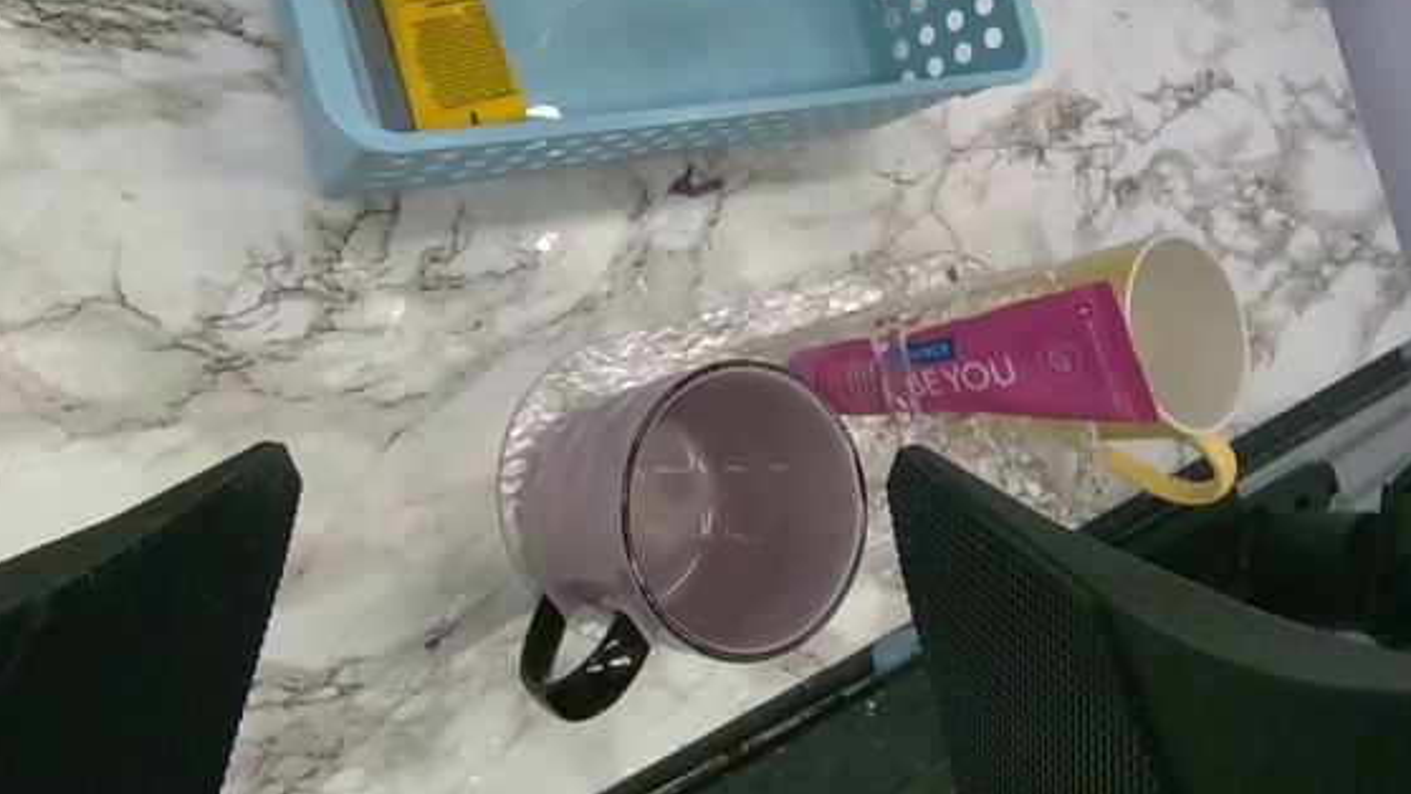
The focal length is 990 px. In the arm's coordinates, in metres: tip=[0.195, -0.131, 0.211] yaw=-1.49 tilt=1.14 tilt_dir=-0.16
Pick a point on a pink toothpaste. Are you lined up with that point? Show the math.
Pink toothpaste: at (995, 370)
Where the gripper would land if lowered straight down: (321, 514)
Offset right in the image ≈ 0.188 m
Offset up in the image ≈ 0.047 m
Image right, in the arm's axes = (cos(yaw), sin(yaw)) = (cos(-1.49), sin(-1.49)) = (0.081, -0.997)
Image up, in the arm's axes = (-sin(yaw), cos(yaw)) = (0.997, 0.081)
Move = offset right * image right + offset up * image up = 0.188 * (0.081, -0.997) + 0.047 * (0.997, 0.081) = (0.062, -0.184) m
New position = tip + move = (0.195, -0.131) + (0.062, -0.184) = (0.257, -0.315) m
Distance to move = sqrt(0.062^2 + (-0.184)^2) = 0.194 m
Lined up (within 0.02 m)? 0.194 >= 0.02, so no
